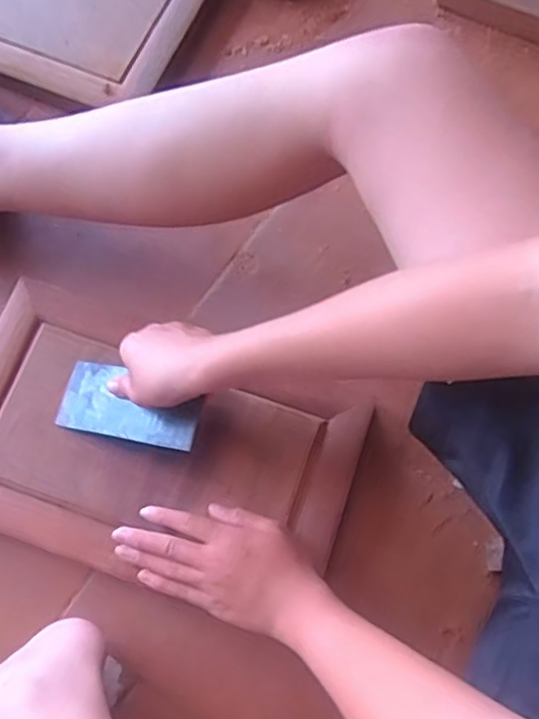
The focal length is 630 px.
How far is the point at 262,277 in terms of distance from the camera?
0.674 meters

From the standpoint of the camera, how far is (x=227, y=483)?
56.3 centimetres

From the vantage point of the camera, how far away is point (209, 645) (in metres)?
0.539

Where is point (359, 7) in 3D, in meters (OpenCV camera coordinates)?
(0.105, -0.418, 0.789)

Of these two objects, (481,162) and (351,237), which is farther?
(351,237)

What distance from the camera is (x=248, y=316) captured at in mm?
661

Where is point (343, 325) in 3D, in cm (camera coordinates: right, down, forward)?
(4.5, -2.0, 39.5)

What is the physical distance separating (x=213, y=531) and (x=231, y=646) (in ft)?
0.365

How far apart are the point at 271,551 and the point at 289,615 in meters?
0.052

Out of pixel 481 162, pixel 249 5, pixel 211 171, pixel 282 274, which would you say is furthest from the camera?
pixel 249 5

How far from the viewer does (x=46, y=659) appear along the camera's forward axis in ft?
1.480

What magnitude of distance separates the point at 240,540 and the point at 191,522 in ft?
0.148

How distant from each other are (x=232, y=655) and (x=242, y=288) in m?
0.356

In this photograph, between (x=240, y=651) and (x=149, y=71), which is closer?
(x=240, y=651)

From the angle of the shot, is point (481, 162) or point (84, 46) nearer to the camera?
point (481, 162)

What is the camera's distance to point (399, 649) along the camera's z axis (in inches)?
15.28

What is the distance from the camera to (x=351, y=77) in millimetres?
469

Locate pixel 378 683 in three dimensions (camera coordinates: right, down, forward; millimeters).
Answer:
(62, 184, 355)

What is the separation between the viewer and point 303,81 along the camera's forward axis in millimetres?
486

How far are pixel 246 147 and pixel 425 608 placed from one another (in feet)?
1.407

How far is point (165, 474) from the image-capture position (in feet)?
1.862

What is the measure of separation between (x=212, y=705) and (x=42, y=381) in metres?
0.330

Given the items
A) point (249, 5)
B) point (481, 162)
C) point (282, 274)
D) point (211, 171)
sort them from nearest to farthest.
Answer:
point (481, 162) < point (211, 171) < point (282, 274) < point (249, 5)
